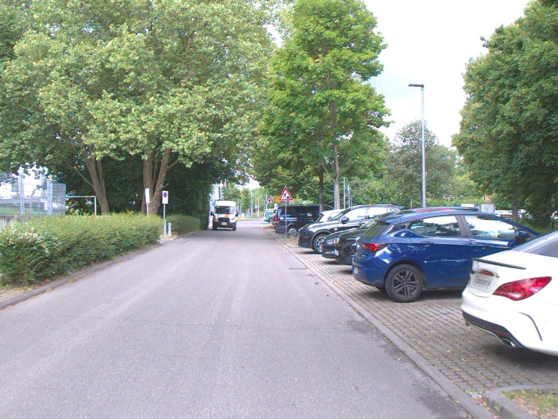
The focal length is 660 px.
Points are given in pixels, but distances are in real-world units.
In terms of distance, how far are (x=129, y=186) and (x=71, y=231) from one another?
34.1 meters

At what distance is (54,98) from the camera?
113ft

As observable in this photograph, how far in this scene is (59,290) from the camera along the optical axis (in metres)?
12.9

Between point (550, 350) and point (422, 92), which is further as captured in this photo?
point (422, 92)

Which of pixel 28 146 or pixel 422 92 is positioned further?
pixel 28 146

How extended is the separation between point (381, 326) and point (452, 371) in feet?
8.61

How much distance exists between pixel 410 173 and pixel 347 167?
1787 centimetres

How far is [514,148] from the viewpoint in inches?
1082

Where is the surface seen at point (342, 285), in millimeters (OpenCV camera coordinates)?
(1347, 1535, 14068)

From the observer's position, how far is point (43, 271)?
13301 millimetres

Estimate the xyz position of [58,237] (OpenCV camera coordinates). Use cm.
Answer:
(-452, 54, 1342)

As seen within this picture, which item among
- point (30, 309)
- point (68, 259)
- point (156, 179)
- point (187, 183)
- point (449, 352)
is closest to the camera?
point (449, 352)

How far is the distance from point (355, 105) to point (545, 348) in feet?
71.4

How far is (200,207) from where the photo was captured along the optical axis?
5092 cm

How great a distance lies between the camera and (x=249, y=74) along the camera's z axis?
41547mm

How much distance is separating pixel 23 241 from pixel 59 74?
25.3 metres

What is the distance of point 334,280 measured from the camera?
15170mm

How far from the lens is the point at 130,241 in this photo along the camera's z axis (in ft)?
72.1

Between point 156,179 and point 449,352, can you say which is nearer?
point 449,352

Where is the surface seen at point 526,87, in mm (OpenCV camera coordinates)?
(10933, -5137, 29438)

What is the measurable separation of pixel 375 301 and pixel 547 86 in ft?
52.1

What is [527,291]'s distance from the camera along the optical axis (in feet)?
20.3

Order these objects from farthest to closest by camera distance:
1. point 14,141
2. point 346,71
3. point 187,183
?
1. point 187,183
2. point 14,141
3. point 346,71
